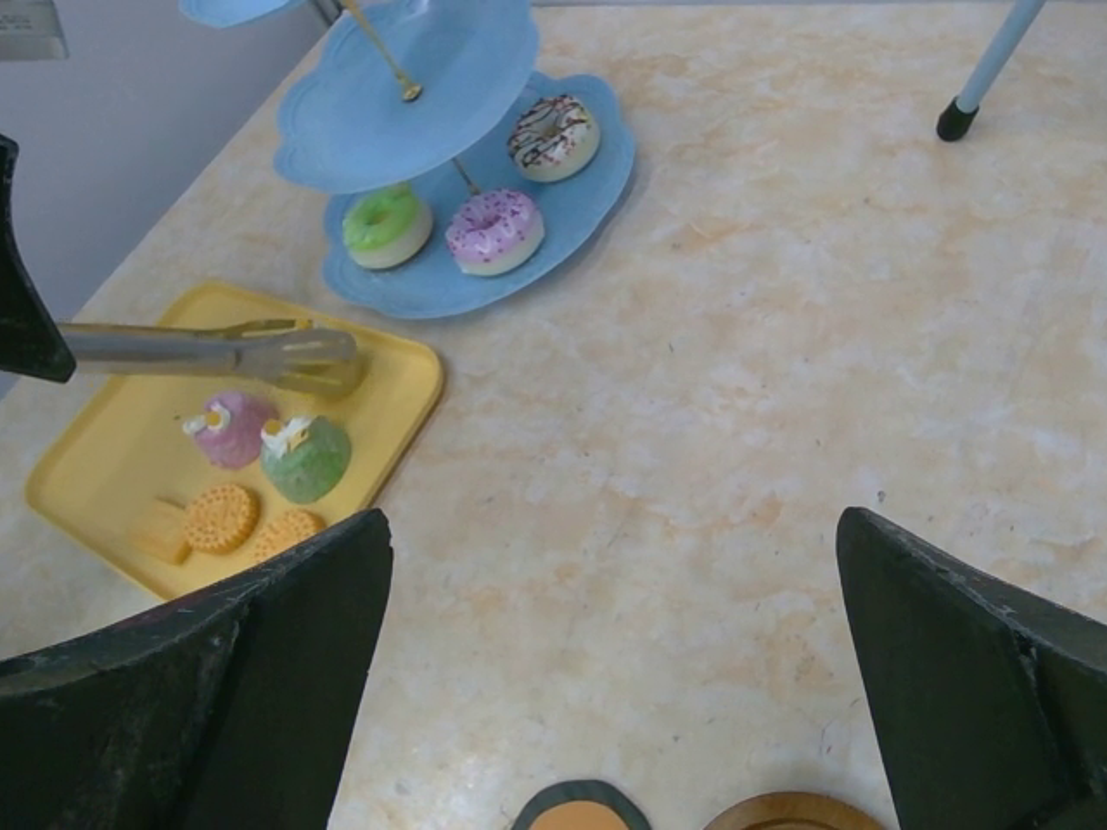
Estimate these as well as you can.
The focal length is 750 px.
**To move the yellow tray at pixel (127,459) to the centre of the picture, should it be slid left or right?**
right

**Which side edge of the frame is the yellow tray at pixel (127,459) closest to: left or right?**
left

